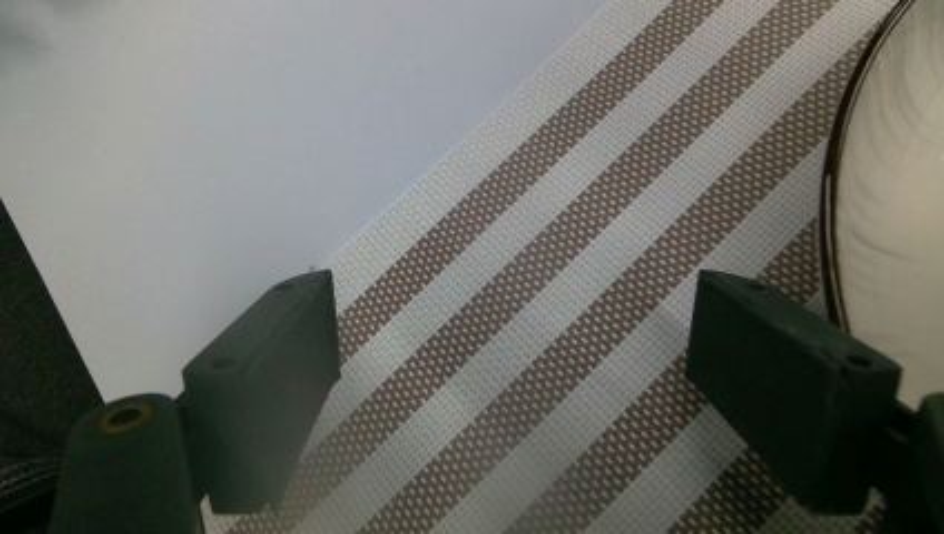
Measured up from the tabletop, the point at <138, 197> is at 0.0 cm.
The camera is 12.2 cm above the tabletop.
